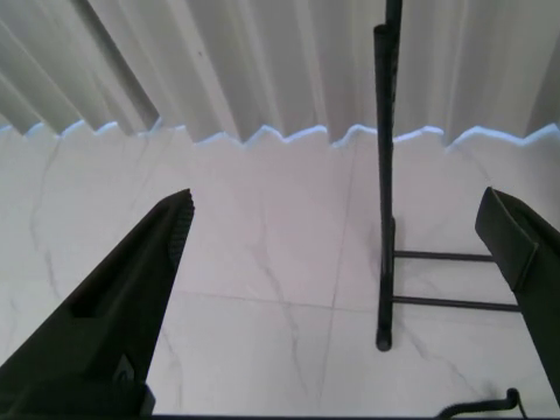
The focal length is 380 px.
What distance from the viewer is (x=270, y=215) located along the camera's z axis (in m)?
1.265

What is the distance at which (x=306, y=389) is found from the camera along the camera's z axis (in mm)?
932

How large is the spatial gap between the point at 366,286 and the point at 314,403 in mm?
332

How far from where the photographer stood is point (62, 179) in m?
1.566

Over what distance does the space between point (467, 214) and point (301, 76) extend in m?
0.699

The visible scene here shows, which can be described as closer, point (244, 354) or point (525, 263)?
point (525, 263)

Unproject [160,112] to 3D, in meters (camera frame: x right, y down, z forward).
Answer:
(-0.481, -0.394, 1.569)

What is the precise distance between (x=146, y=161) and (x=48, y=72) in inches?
19.44

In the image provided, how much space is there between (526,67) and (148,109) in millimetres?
1375

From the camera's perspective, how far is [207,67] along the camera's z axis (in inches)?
50.83

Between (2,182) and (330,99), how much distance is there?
54.37 inches

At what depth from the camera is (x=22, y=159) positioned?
168.4cm

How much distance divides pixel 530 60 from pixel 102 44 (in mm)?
1385

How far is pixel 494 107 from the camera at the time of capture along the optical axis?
119.2cm

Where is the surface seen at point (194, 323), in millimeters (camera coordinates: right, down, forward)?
(-242, 325, 1097)

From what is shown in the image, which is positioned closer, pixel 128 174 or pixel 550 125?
pixel 550 125

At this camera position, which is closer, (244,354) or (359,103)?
(244,354)

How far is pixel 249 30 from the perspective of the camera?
118.6cm

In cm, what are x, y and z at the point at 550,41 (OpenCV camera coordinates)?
(73.0, -45.7, 96.9)

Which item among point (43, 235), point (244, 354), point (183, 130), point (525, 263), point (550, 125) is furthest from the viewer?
point (183, 130)

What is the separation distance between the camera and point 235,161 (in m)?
1.440

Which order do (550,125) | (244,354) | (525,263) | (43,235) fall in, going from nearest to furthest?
(525,263) < (244,354) < (550,125) < (43,235)

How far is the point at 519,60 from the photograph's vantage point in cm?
104.4
